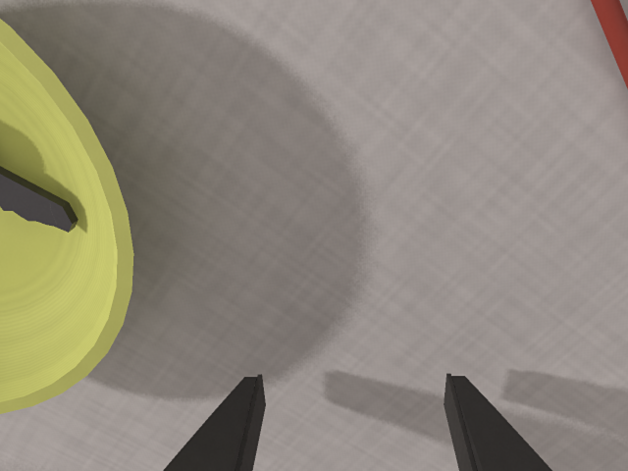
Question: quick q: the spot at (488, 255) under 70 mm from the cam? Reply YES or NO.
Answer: NO

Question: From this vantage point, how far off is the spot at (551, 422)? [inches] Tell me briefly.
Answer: Along the camera's viewing axis, the spot at (551, 422) is 5.0 in out.

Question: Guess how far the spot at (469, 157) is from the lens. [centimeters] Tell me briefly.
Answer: In camera coordinates, the spot at (469, 157) has a depth of 9.8 cm.

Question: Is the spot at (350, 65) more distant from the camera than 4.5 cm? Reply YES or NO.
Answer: YES

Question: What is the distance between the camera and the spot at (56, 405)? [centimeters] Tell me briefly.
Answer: The distance from the camera to the spot at (56, 405) is 13.6 cm.

